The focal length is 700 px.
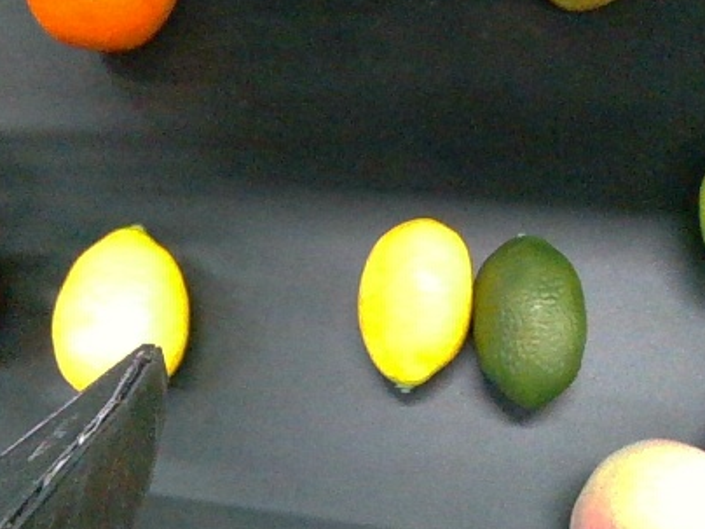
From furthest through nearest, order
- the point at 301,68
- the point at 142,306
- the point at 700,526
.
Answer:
the point at 301,68
the point at 142,306
the point at 700,526

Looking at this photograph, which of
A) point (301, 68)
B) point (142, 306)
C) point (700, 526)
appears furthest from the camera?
point (301, 68)

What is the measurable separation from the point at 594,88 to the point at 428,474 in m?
0.233

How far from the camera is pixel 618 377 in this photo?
34.0cm

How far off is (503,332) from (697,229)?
0.128m

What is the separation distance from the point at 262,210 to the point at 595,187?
0.187m

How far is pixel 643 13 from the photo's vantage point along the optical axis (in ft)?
1.313

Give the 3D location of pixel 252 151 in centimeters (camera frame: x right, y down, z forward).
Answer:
(-6.0, -6.8, 41.5)

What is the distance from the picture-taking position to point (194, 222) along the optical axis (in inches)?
16.00

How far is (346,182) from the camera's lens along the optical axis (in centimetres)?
39.8

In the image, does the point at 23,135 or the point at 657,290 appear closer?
the point at 657,290

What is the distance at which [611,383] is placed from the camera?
0.340 m

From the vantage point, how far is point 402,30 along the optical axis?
0.424 metres

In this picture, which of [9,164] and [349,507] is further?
[9,164]

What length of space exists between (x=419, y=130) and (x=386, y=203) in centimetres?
4.9

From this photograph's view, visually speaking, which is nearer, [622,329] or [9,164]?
[622,329]

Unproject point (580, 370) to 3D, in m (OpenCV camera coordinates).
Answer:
(0.114, 0.053, 0.345)

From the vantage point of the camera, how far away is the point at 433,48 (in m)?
0.416

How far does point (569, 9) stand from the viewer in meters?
0.400

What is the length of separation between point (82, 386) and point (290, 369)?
3.97 inches

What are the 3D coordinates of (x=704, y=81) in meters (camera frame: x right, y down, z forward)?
(0.201, -0.104, 0.380)

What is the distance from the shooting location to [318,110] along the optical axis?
416mm

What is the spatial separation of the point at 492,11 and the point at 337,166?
139 millimetres
